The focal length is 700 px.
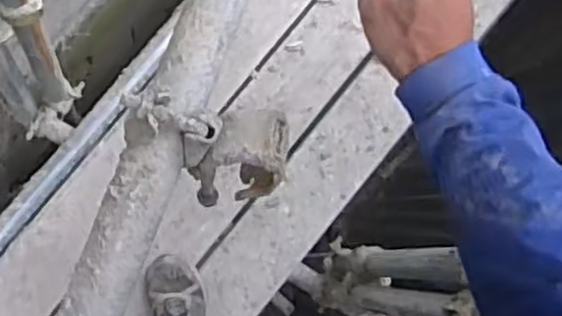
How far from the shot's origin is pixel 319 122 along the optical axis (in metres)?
1.473

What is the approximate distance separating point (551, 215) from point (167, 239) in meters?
1.030

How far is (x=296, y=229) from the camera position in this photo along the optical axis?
1468 mm

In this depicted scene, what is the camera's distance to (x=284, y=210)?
1454 millimetres

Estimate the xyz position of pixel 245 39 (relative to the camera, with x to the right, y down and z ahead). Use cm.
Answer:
(-7.6, -24.5, 146.7)

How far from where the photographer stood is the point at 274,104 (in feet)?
4.814

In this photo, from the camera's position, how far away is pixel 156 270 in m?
1.352

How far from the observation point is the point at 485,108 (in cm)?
45.3

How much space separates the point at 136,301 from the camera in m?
1.344

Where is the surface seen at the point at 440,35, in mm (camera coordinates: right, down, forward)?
(95, -75, 453)

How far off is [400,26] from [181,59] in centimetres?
16.7

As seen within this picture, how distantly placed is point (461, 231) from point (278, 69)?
103.7 centimetres

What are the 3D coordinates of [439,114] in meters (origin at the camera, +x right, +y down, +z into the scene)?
(0.096, -0.027, 0.460)

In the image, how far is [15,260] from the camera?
4.362ft

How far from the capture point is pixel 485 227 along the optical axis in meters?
0.463
